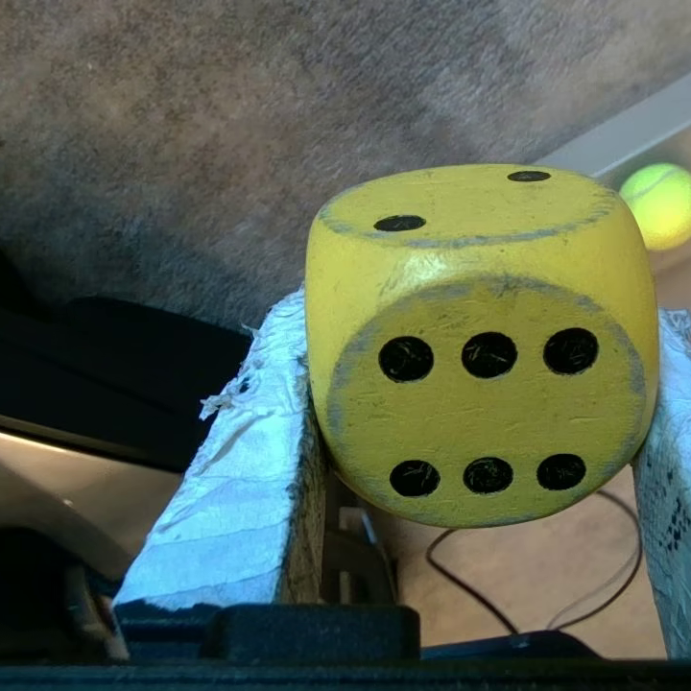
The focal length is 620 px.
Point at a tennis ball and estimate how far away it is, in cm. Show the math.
Location: (662, 205)
Opposite edges: (648, 166), (687, 242)
Apparent size = √((687 − 648)² + (242 − 166)²) = 85 px
Actual size ≈ 6.7 cm
Distance = focal length × actual size / apparent size = 620 × 6.7 / 85 = 48.9 cm
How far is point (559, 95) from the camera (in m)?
0.46
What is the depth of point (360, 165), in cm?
47.2
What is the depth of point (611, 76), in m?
0.45
